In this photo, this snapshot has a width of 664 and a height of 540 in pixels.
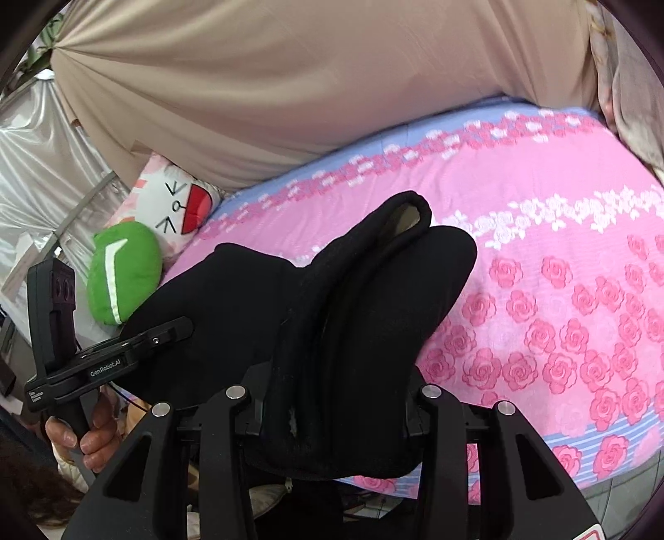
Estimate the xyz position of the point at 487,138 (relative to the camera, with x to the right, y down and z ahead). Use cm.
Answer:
(28.3, -25.9, 35.6)

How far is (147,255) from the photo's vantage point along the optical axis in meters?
0.657

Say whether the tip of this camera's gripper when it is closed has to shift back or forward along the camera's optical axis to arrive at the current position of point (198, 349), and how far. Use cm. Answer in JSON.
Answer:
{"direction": "forward", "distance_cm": 7.1}

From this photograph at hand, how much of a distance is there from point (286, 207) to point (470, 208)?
39.5 centimetres

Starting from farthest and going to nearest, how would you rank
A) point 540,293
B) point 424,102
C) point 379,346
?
point 424,102 → point 540,293 → point 379,346

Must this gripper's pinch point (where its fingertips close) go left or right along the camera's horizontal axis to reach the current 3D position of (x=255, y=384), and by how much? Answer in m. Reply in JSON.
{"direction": "left", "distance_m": 0.030}

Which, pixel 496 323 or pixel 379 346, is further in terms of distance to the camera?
pixel 496 323

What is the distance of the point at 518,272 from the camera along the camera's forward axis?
199mm

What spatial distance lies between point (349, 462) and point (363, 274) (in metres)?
0.080

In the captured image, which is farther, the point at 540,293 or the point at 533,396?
the point at 540,293

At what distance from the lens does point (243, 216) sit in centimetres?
67.3

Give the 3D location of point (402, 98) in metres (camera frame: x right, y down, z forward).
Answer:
(0.144, -0.375, 0.423)

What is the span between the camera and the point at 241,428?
6.9 centimetres

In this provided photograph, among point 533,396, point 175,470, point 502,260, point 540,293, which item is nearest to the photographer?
point 175,470

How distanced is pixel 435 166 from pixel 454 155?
0.046 metres

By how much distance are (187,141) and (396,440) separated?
2.823 ft

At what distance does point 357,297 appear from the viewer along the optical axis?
0.114m

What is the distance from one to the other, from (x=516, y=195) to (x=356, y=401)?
318 millimetres

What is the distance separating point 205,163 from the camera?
0.698m

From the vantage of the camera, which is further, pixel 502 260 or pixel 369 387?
pixel 502 260

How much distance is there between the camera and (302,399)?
0.284 feet

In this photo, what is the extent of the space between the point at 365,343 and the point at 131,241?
855 mm

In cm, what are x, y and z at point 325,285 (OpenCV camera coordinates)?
(-0.3, 0.2, 10.1)

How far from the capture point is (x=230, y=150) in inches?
25.09

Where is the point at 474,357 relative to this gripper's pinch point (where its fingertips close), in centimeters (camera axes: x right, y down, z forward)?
(11.3, 2.6, 5.0)

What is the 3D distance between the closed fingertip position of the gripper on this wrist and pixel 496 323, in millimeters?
148

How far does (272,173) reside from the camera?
72.1 centimetres
